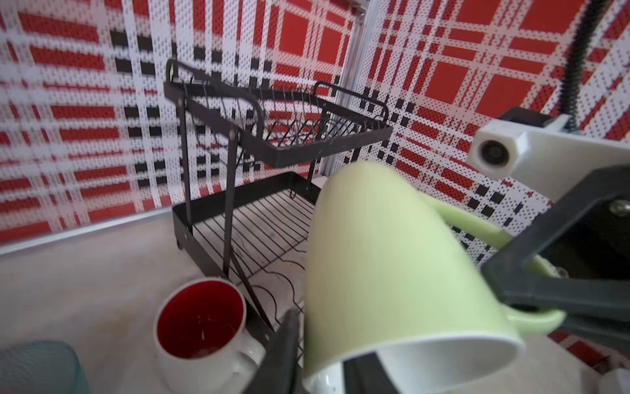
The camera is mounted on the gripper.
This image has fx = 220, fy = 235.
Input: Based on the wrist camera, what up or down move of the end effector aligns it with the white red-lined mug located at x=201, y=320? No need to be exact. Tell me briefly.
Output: 7 inches down in the wrist view.
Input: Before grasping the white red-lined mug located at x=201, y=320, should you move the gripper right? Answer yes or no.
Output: no
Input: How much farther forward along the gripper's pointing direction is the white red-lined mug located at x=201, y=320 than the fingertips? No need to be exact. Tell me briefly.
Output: 5 inches or so.
